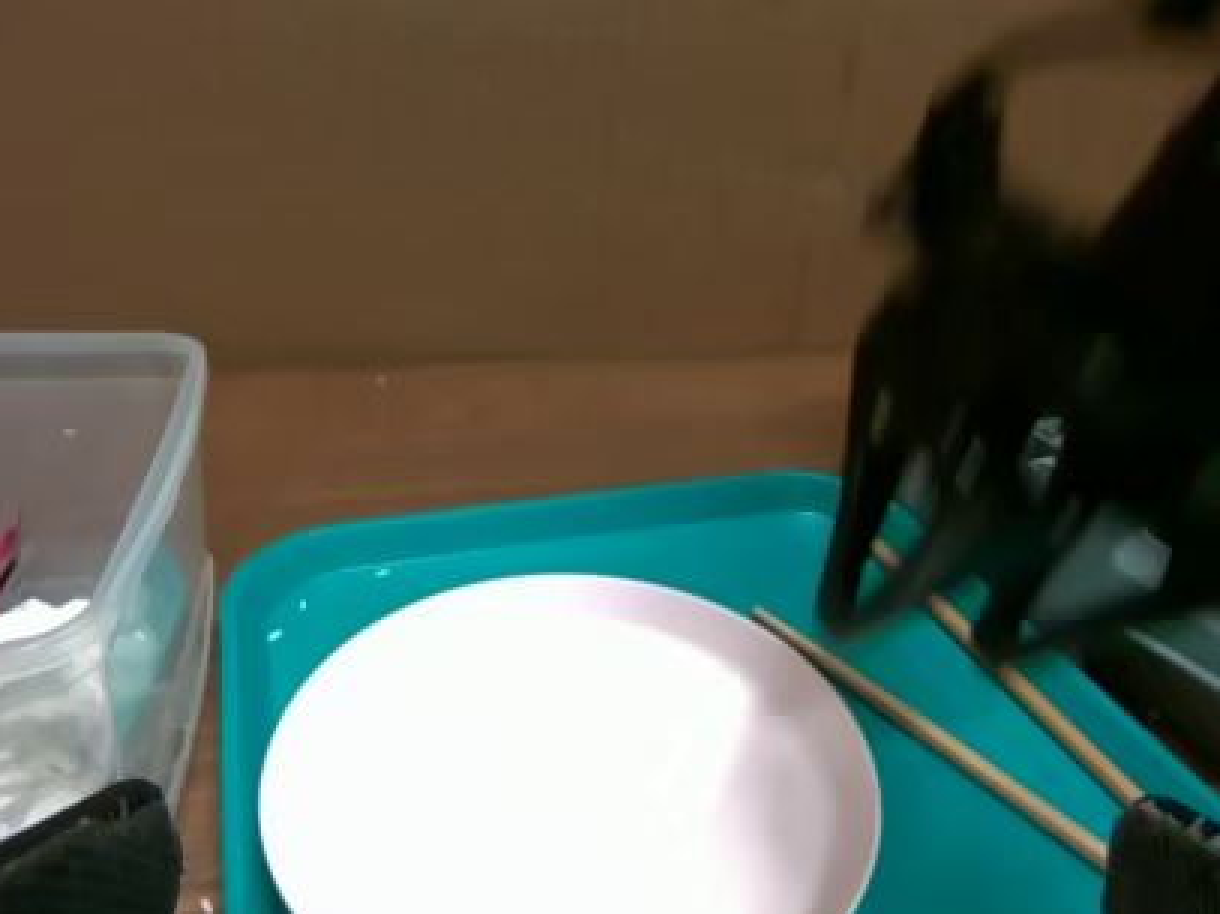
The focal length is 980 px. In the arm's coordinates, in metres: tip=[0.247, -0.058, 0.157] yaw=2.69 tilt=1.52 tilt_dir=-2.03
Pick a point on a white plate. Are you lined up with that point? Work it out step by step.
White plate: at (574, 813)
Spot straight below the gripper: below the picture
Gap right in the picture ≈ -0.006 m
Gap up in the picture ≈ 0.150 m
Picture right, in the arm's axes = (cos(yaw), sin(yaw)) = (cos(2.69), sin(2.69)) = (-0.900, 0.436)
Picture up, in the arm's axes = (-sin(yaw), cos(yaw)) = (-0.436, -0.900)
Move = gap right × picture right + gap up × picture up = -0.006 × (-0.900, 0.436) + 0.150 × (-0.436, -0.900) = (-0.060, -0.138) m
New position = tip + move = (0.247, -0.058) + (-0.060, -0.138) = (0.187, -0.196) m
Distance to move = √((-0.060)² + (-0.138)²) = 0.150 m
Lined up (within 0.02 m)? 0.150 ≥ 0.02, so no
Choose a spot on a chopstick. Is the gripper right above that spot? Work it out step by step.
Chopstick: at (879, 699)
Spot straight below the gripper: below the picture
Gap right in the picture ≈ 0.103 m
Gap up in the picture ≈ 0.211 m
Picture right, in the arm's axes = (cos(yaw), sin(yaw)) = (cos(2.69), sin(2.69)) = (-0.900, 0.436)
Picture up, in the arm's axes = (-sin(yaw), cos(yaw)) = (-0.436, -0.900)
Move = gap right × picture right + gap up × picture up = 0.103 × (-0.900, 0.436) + 0.211 × (-0.436, -0.900) = (-0.185, -0.145) m
New position = tip + move = (0.247, -0.058) + (-0.185, -0.145) = (0.062, -0.203) m
Distance to move = √((-0.185)² + (-0.145)²) = 0.235 m
Lined up (within 0.02 m)? 0.235 ≥ 0.02, so no
